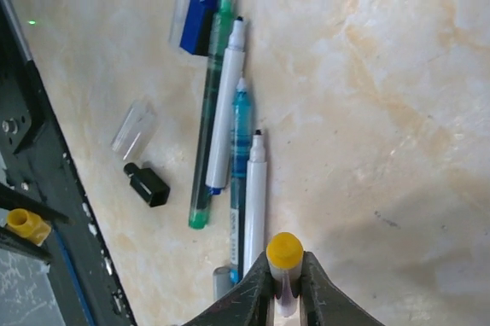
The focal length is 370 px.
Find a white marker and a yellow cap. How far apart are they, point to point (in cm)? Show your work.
White marker: at (217, 174), depth ≈ 18.6 cm
Yellow cap: at (284, 249), depth ≈ 11.0 cm
Gap in the image plane ≈ 4.7 cm
Depth gap = 18.6 − 11.0 = 7.6 cm
Distance = √(gap in the image plane² + depth gap²) = √(4.7² + 7.6²) = 8.9 cm
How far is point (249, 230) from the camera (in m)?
0.180
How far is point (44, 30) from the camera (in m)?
0.273
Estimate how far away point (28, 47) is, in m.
0.294
